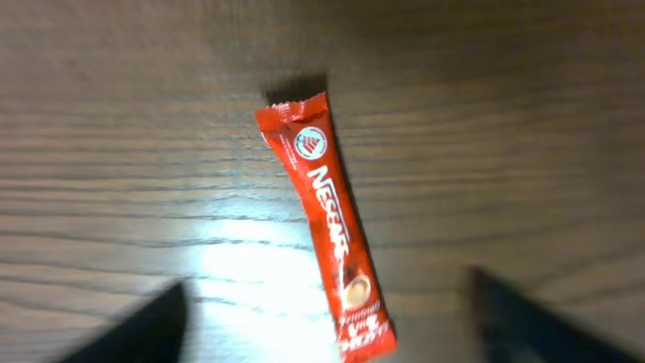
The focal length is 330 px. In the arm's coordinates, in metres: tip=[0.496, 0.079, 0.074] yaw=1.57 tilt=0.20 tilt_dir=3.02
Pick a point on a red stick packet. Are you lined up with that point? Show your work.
Red stick packet: at (296, 129)
Spot straight below the gripper: (316, 220)
Offset right in the picture ≈ -0.009 m
Offset up in the picture ≈ 0.045 m
Picture right, in the arm's axes = (cos(yaw), sin(yaw)) = (cos(1.57), sin(1.57)) = (0.001, 1.000)
Picture up, in the arm's axes = (-sin(yaw), cos(yaw)) = (-1.000, 0.001)
Move = offset right · picture right + offset up · picture up = -0.009 · (0.001, 1.000) + 0.045 · (-1.000, 0.001) = (-0.045, -0.009) m
Goal = tip + move = (0.496, 0.079) + (-0.045, -0.009) = (0.451, 0.070) m
Distance to move = √((-0.045)² + (-0.009)²) = 0.046 m
Lined up (within 0.02 m)? 0.046 ≥ 0.02, so no
